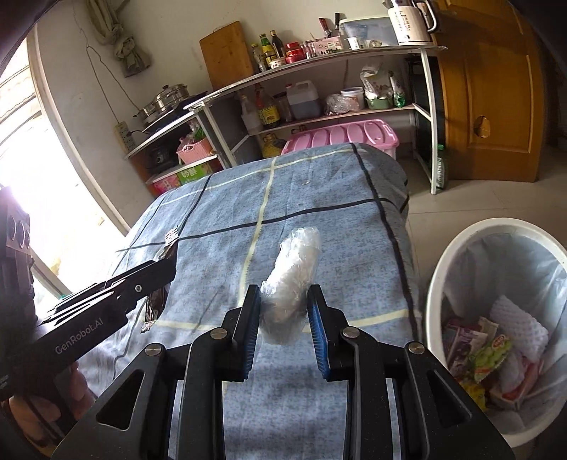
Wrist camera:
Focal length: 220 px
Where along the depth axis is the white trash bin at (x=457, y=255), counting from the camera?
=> ~15.9 cm
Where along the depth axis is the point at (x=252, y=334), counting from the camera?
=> ~8.5 cm
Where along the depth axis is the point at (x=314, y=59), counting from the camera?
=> ~60.7 cm
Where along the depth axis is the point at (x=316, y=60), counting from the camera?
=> ~64.5 cm
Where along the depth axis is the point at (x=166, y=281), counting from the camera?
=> ~14.4 cm
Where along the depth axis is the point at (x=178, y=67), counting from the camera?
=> ~103.8 cm
